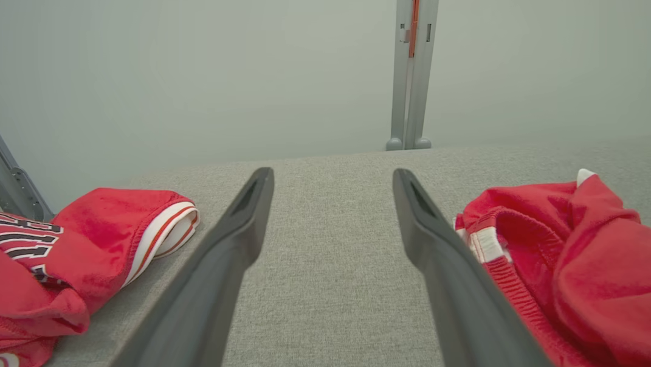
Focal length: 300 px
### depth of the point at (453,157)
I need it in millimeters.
approximately 401 mm

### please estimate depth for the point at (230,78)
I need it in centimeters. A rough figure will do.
approximately 64 cm

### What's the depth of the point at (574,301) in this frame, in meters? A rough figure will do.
approximately 0.16 m

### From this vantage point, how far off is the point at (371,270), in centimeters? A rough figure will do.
approximately 25 cm

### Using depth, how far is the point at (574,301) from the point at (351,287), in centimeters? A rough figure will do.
approximately 14 cm

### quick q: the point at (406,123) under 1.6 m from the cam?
yep

